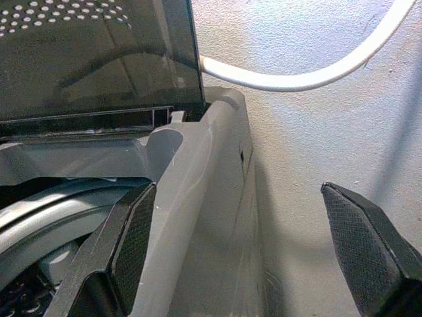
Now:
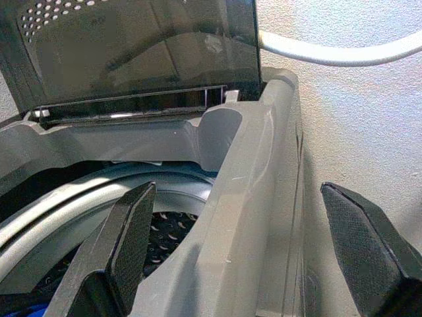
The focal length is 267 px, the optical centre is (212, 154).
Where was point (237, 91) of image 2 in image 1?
[182, 112]
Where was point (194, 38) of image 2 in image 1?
[141, 61]
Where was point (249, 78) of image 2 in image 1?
[193, 100]
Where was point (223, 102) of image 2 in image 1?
[169, 123]
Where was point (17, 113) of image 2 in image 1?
out of view
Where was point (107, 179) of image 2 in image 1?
[63, 195]
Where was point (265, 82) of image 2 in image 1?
[209, 103]
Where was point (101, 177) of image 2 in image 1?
[55, 193]
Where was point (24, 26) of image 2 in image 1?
out of view
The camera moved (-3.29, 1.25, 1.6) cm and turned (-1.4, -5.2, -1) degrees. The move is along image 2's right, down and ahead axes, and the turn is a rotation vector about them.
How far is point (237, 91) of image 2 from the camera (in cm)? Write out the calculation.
Match in image 1: (182, 112)
Lens distortion: small
With the camera's turn undone = (182, 112) rotated by (1.4, 5.2, 1) degrees = (207, 105)
Disparity in x = 207 - 237 = -30 px
Pixels from centre = 207 - 212 = -5 px
Depth = (focal length * move right - pixels from centre * move ahead) / disparity = (267 * (-3.29) - (-5) * 1.6) / (-30) = (-878.43 - (-8)) / (-30) = -870.43 / (-30) = 29.0 cm
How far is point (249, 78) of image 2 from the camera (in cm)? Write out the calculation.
Match in image 1: (193, 100)
Lens distortion: small
With the camera's turn undone = (193, 100) rotated by (1.4, 5.2, 1) degrees = (218, 93)
Disparity in x = 218 - 249 = -31 px
Pixels from centre = 218 - 212 = 6 px
Depth = (focal length * move right - pixels from centre * move ahead) / disparity = (267 * (-3.29) - 6 * 1.6) / (-31) = (-878.43 - 9.6) / (-31) = -888.03 / (-31) = 28.6 cm
